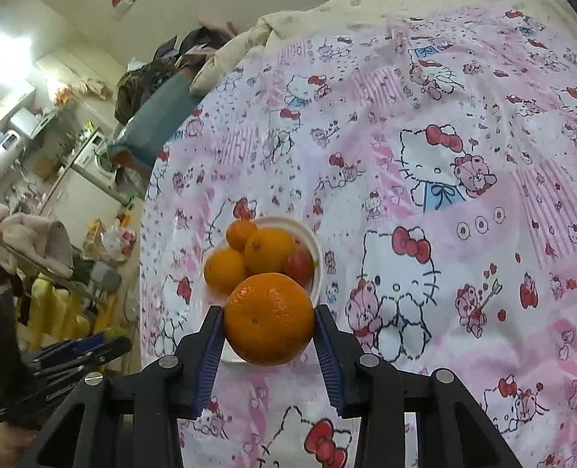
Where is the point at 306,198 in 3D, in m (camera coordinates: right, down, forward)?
(0.025, -0.049, 0.360)

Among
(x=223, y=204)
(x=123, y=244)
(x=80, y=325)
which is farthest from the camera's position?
(x=123, y=244)

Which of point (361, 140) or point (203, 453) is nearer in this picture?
point (203, 453)

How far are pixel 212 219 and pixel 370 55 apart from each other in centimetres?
43.5

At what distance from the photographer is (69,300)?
4.057 ft

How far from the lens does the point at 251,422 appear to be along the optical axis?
23.0 centimetres

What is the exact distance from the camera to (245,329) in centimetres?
10.1

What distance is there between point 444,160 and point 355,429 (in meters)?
0.30

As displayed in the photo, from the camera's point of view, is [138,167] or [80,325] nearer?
[138,167]

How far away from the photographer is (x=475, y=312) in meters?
0.18

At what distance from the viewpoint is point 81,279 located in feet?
5.62

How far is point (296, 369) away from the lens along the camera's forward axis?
244mm

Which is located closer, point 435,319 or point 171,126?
point 435,319

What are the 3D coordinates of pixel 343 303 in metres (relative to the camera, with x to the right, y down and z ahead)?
(0.057, 0.070, 0.254)

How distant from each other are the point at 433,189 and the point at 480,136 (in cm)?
10.7

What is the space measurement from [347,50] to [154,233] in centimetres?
63.3

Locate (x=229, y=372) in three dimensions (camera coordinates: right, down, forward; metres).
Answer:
(-0.070, 0.168, 0.278)

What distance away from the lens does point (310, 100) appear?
0.47 metres

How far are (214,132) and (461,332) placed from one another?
1.933 ft

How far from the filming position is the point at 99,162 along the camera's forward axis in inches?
83.68

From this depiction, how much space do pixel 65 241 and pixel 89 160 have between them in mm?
1453

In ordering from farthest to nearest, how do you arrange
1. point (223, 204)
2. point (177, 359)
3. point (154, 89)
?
point (154, 89) > point (223, 204) > point (177, 359)

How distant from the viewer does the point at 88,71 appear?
6.458 ft
